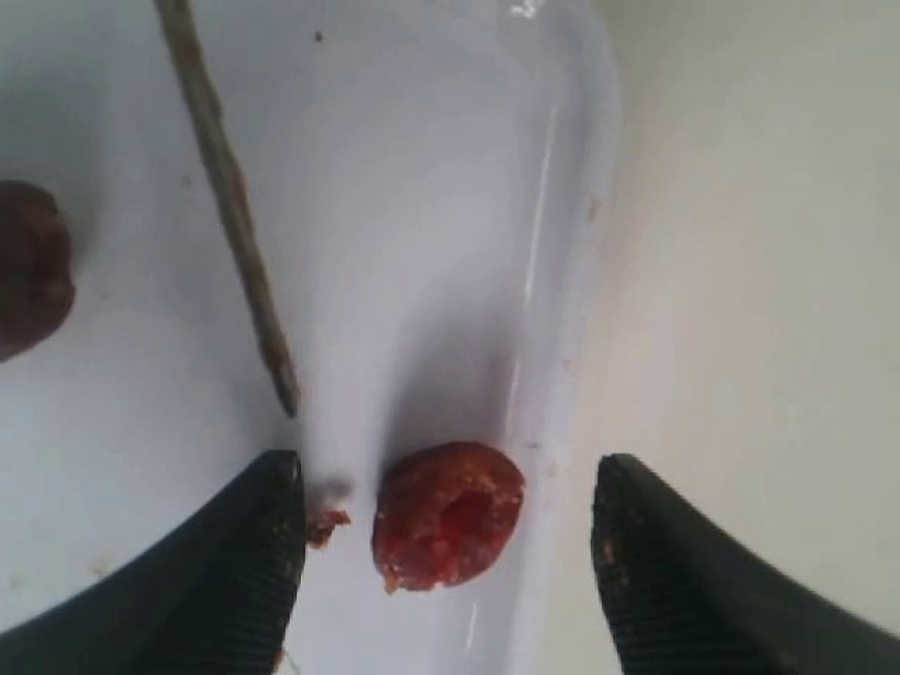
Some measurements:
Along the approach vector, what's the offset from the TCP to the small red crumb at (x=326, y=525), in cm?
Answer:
0.8 centimeters
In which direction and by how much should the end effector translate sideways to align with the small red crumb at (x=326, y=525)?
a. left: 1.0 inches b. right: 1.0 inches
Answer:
a
